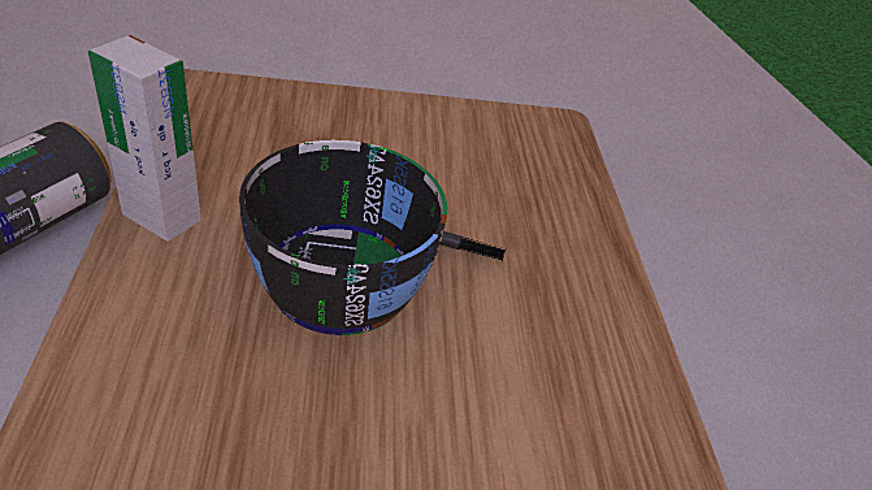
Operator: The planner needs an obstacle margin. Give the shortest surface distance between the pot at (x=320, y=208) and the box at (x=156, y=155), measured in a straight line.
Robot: 48 millimeters.
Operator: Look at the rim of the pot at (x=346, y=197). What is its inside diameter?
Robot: 110 millimeters.
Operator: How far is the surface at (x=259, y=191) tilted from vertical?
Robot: 5°.
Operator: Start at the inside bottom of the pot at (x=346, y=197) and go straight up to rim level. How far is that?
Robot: 60 millimeters.
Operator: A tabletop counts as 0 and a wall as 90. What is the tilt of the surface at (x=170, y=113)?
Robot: 90°.
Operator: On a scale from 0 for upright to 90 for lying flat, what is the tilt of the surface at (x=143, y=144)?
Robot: 0°.
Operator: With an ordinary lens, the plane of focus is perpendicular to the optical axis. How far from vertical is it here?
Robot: 41°.
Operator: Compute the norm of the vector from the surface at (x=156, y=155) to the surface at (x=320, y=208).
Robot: 103 millimeters.
